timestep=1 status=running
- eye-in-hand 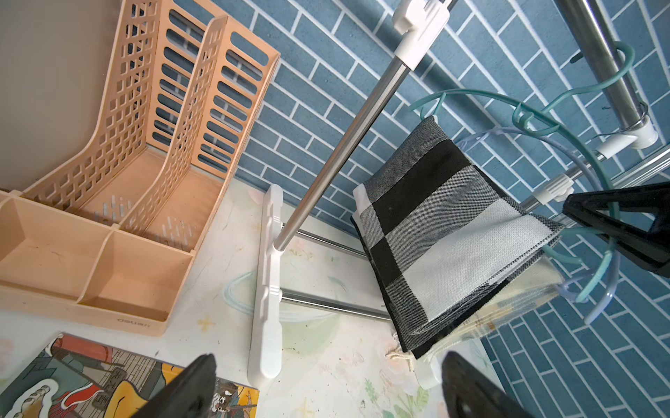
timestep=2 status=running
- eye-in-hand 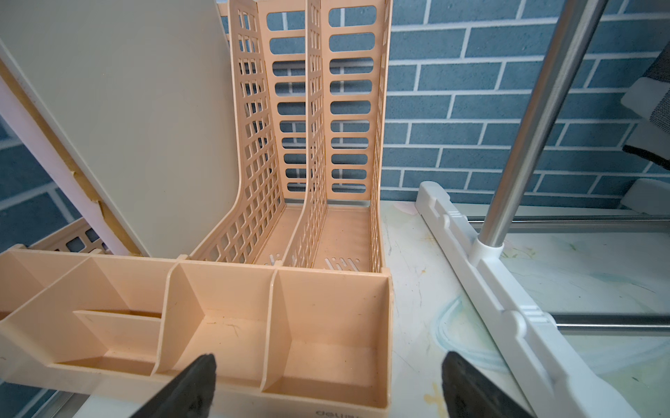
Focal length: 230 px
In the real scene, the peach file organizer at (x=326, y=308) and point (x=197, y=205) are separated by 17.0 centimetres, point to point.
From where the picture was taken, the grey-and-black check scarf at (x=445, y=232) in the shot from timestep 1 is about 36.2 centimetres away.
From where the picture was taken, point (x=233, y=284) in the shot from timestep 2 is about 18.6 centimetres away.
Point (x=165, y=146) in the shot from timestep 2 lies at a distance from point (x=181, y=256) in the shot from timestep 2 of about 10.0 centimetres.
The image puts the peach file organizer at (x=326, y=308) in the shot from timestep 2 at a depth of 18.5 centimetres.
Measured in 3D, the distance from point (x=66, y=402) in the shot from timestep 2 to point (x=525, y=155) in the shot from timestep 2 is 44.5 centimetres.
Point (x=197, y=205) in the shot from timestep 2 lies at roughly 24.8 centimetres from the camera.
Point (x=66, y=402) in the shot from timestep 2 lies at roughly 19.9 centimetres from the camera.
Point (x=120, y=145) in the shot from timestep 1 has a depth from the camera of 35.9 centimetres.
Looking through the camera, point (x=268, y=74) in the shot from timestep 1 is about 33.0 centimetres away.
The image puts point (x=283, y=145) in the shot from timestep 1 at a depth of 52.8 centimetres.
